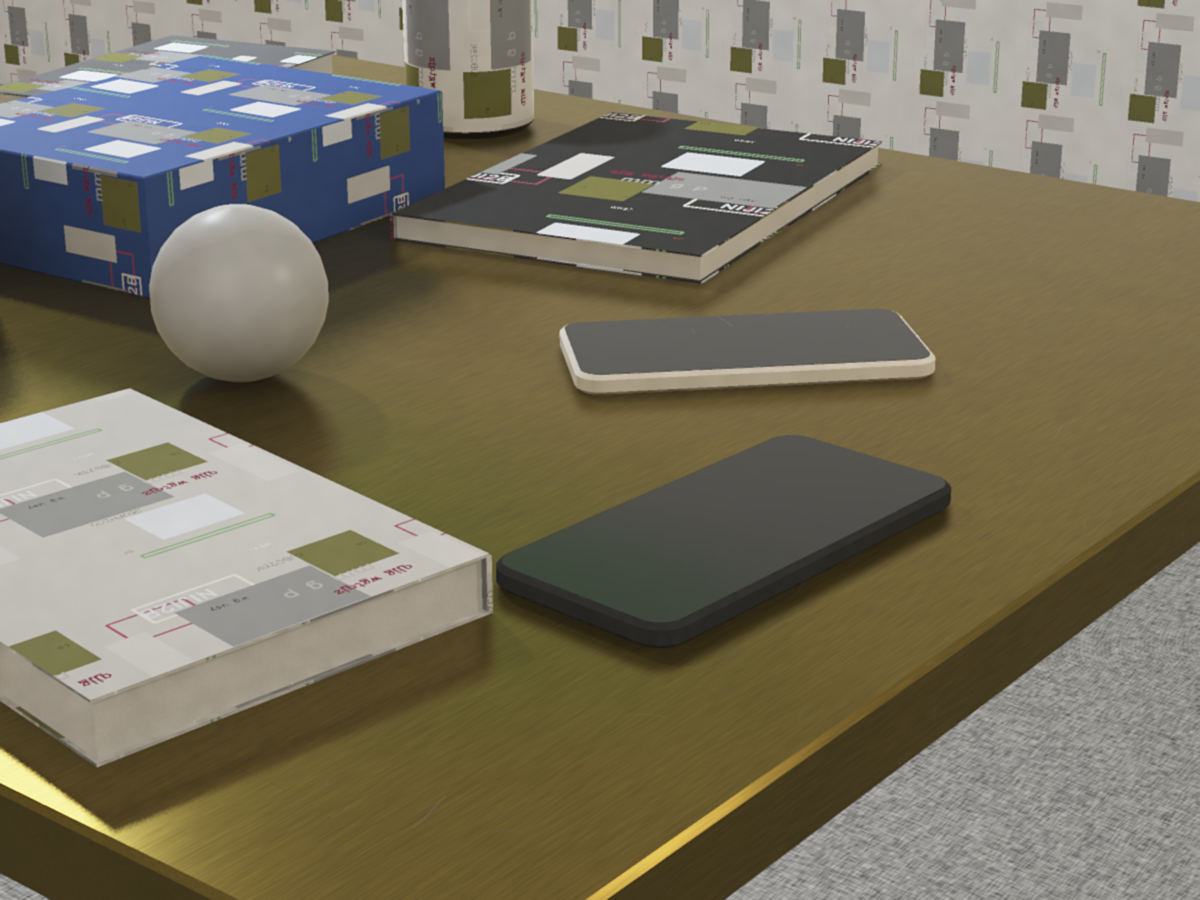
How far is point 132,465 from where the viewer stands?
754mm

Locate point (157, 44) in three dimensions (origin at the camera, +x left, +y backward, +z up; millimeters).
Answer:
(276, -1396, 253)

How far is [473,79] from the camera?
4.120ft

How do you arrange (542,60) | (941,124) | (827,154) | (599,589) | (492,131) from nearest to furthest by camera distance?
(599,589) → (827,154) → (492,131) → (941,124) → (542,60)

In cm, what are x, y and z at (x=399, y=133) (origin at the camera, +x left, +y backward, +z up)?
(10.0, -111.3, 15.8)

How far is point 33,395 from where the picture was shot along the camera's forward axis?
2.881ft

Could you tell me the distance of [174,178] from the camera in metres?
0.988

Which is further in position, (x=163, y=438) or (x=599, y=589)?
(x=163, y=438)

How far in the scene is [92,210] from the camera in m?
0.998

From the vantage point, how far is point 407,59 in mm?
1275

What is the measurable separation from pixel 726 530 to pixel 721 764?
140mm

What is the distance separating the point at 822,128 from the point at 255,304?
11.259ft

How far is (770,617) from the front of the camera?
2.262 ft

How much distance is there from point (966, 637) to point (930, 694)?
0.025 metres

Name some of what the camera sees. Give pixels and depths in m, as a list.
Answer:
- book (641, 196): 1.103 m

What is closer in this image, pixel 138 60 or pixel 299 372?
pixel 299 372

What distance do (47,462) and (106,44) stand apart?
4.564m

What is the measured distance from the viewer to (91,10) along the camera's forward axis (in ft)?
16.784
